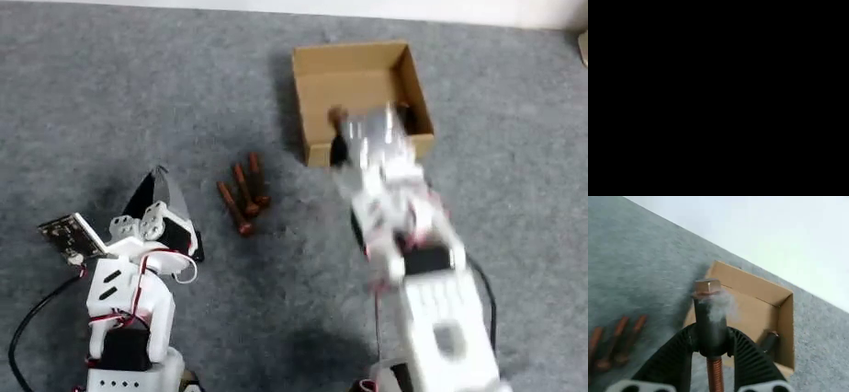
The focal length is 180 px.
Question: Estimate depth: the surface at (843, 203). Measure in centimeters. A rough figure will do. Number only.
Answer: 31

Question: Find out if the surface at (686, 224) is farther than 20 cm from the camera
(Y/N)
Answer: Y

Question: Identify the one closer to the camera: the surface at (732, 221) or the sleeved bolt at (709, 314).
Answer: sleeved bolt at (709, 314)

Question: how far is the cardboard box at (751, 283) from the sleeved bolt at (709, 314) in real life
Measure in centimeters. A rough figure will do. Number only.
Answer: 24

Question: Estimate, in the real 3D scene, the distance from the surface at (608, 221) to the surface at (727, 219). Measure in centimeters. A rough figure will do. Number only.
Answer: 25

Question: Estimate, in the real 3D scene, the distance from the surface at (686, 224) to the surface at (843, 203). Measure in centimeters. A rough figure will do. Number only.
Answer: 32

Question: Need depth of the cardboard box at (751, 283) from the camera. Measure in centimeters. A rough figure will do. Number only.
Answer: 34

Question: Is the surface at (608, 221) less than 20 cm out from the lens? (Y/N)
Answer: N

